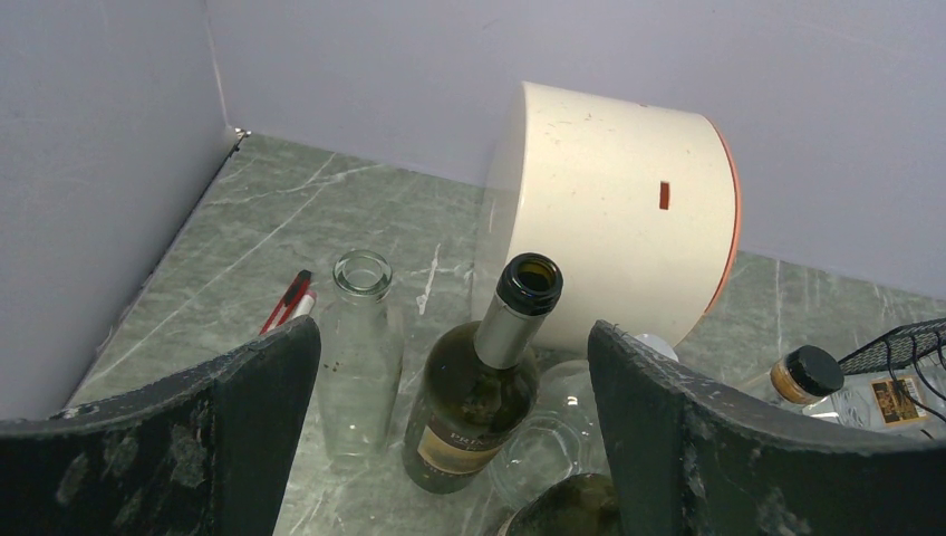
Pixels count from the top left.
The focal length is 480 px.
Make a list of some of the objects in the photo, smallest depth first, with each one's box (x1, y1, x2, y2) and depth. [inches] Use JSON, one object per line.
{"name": "clear bottle black cap", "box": [496, 252, 563, 316], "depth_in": 8.9}
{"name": "clear bottle black cap", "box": [784, 345, 844, 396], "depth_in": 10.6}
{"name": "clear glass bottle", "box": [737, 345, 844, 413], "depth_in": 10.6}
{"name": "green wine bottle", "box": [402, 253, 562, 494], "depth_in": 10.9}
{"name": "clear glass bottle", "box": [316, 250, 404, 460], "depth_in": 11.4}
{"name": "white cylindrical container", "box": [472, 83, 740, 352], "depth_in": 13.8}
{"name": "clear glass bottle", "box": [488, 334, 678, 509], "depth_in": 17.3}
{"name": "black wire basket", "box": [839, 318, 946, 375], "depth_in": 18.8}
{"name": "clear glass bottle", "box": [803, 366, 946, 440], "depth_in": 19.0}

